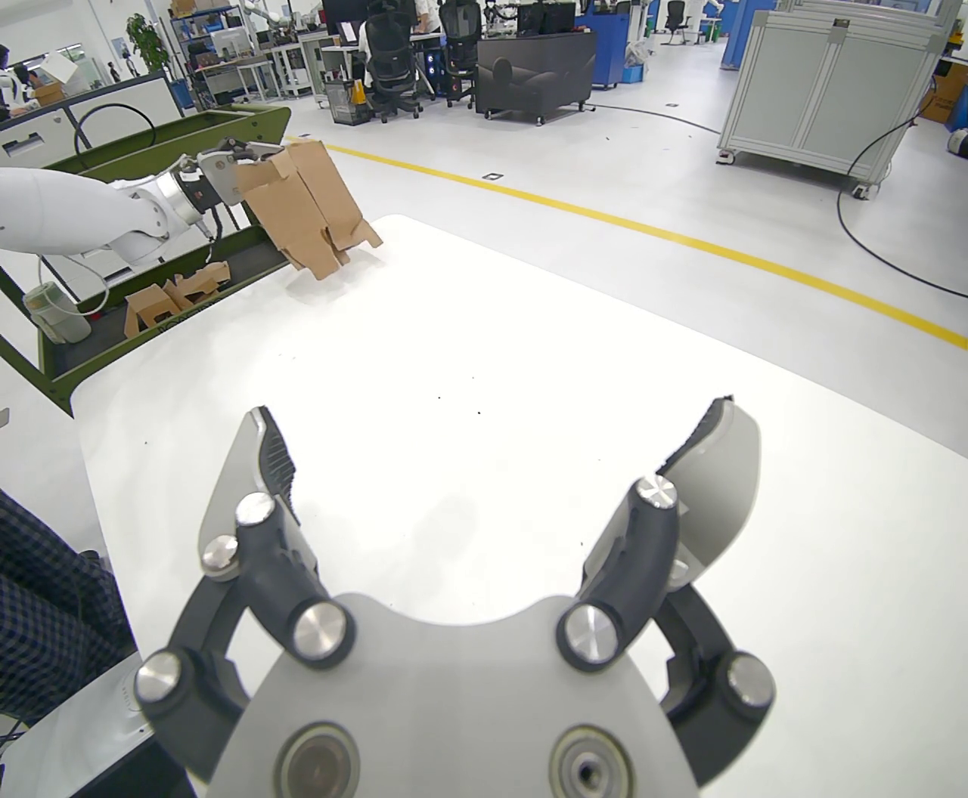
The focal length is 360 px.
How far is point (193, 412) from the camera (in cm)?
40.8
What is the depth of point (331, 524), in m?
0.315
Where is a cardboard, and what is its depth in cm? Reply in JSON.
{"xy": [297, 192], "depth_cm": 49.3}
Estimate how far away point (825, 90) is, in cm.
184.0
